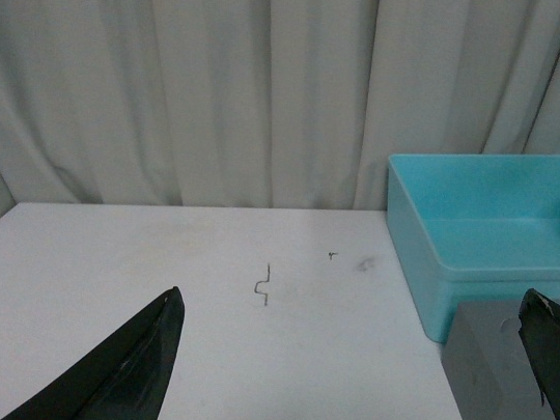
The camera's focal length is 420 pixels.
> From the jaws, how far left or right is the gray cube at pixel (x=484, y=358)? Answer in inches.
Right: 4.8 in
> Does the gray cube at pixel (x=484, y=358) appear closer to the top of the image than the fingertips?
No
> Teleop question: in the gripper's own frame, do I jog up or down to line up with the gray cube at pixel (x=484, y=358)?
Down
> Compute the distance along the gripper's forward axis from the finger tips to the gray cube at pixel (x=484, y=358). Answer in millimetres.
125 mm
